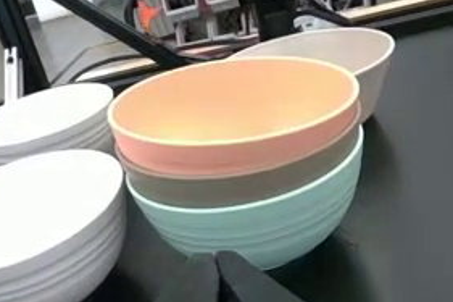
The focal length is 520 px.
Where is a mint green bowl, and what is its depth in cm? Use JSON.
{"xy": [276, 228], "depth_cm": 27.0}
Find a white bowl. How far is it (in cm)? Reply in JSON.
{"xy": [42, 107], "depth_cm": 56.2}
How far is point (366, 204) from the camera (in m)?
0.377
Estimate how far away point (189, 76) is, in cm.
37.2
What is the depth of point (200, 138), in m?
0.373
